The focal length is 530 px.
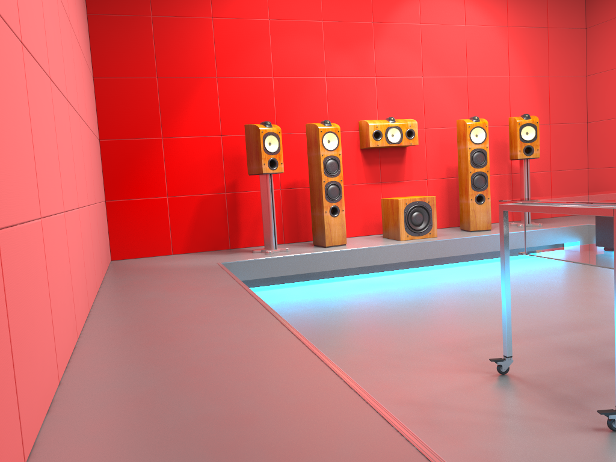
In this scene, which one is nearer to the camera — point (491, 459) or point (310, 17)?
point (491, 459)

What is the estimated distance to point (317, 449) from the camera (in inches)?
44.0

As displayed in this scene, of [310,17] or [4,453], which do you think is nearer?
[4,453]

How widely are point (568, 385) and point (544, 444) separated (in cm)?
50

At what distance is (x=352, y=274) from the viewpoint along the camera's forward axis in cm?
448

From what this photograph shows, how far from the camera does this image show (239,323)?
2.17 metres

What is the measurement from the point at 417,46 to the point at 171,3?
2.30 m

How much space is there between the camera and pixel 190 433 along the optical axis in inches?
48.3

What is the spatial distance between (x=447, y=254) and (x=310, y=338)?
2144 mm

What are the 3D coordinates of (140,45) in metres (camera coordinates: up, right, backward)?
(1.53, -1.38, -4.40)

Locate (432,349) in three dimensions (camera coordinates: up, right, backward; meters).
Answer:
(-0.55, 0.58, -2.47)

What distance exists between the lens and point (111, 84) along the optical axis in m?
4.36

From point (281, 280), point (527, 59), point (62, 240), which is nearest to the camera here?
point (62, 240)

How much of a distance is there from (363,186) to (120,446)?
4.12 m

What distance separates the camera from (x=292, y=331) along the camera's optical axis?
1999mm

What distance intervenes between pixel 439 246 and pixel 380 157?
1.12 metres

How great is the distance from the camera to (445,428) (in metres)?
1.70

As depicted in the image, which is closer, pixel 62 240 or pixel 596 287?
pixel 62 240

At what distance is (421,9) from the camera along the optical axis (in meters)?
5.14

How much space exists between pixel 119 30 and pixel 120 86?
0.45 meters

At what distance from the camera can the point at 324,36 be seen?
192 inches

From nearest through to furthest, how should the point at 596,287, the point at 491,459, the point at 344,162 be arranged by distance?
the point at 491,459 < the point at 596,287 < the point at 344,162

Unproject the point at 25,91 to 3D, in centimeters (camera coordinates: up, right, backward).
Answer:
(39, -79, -150)
